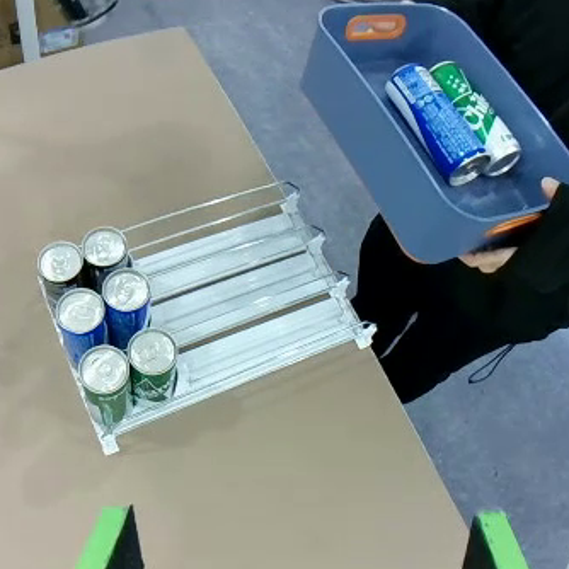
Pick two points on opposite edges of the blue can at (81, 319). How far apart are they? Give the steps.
Physical size ≈ 6.4 cm
Opposite edges: (72, 289), (90, 346)
Size in pixels = √((90 − 72)² + (346 − 289)²) = 60 px
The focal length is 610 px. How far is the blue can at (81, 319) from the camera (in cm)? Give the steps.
Depth = focal length × physical size / size in pixels = 610 × 6.4 / 60 = 65.1 cm
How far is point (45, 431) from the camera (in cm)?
70.0
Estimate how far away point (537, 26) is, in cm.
60.2
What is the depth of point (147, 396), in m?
0.68
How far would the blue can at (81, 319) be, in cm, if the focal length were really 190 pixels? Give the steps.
Depth = focal length × physical size / size in pixels = 190 × 6.4 / 60 = 20.3 cm
